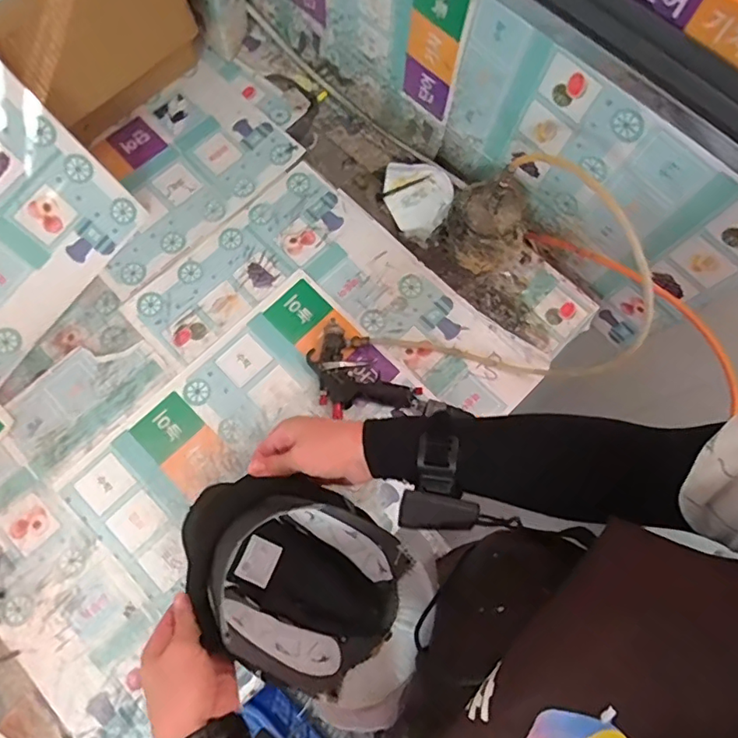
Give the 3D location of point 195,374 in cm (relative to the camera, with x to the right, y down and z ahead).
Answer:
(-26.0, 0.8, 80.7)

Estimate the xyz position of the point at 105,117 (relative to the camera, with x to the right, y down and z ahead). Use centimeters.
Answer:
(-44.5, -42.5, 90.6)

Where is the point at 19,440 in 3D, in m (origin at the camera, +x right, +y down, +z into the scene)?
(-0.503, 0.102, 0.773)

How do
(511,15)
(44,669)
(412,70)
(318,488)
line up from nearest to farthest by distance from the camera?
(318,488)
(511,15)
(44,669)
(412,70)

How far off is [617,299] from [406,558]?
555 mm

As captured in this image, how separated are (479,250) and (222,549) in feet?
1.745

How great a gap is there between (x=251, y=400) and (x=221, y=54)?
0.646 metres

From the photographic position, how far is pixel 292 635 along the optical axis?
529 mm

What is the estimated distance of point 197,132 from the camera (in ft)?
3.051

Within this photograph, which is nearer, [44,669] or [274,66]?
[44,669]

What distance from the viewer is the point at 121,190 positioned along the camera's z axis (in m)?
0.843

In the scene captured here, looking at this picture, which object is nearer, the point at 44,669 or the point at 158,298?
the point at 44,669

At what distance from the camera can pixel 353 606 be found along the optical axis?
578 millimetres

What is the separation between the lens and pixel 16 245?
0.764 metres

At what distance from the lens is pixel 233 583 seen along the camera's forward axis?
0.566 m

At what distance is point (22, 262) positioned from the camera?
30.52 inches

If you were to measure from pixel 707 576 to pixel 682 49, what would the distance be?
1.674 feet

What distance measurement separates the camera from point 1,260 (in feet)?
2.476

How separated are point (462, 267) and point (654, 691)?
672 millimetres

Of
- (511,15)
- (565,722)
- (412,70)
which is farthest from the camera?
(412,70)

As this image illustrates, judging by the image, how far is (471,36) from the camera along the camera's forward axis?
27.20 inches

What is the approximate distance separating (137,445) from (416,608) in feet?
1.494

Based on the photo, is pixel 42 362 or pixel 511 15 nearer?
pixel 511 15
